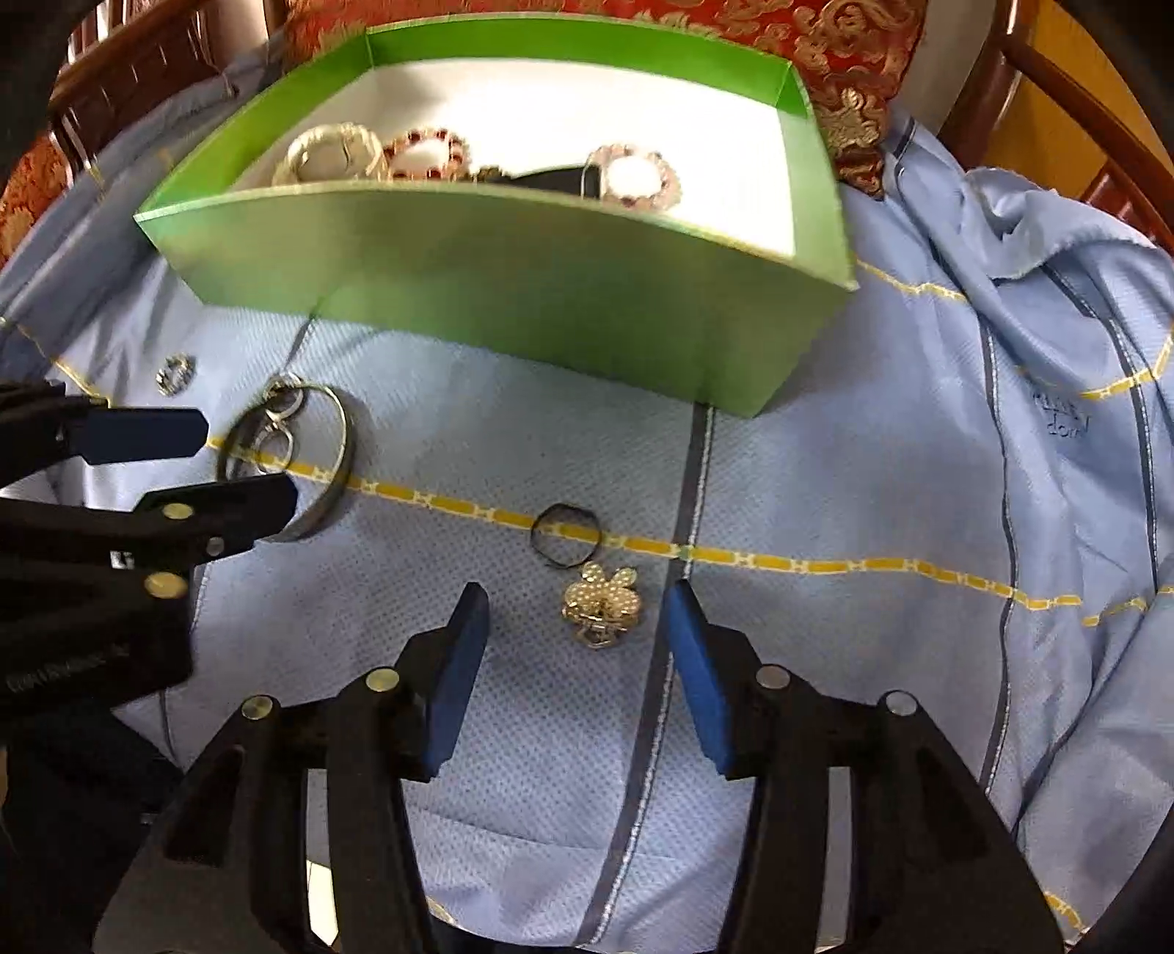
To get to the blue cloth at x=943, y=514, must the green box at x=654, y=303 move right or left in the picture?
right
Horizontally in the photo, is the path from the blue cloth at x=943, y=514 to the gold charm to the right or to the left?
left
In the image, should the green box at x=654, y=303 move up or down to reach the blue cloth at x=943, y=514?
down
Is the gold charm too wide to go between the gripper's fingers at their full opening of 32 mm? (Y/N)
N
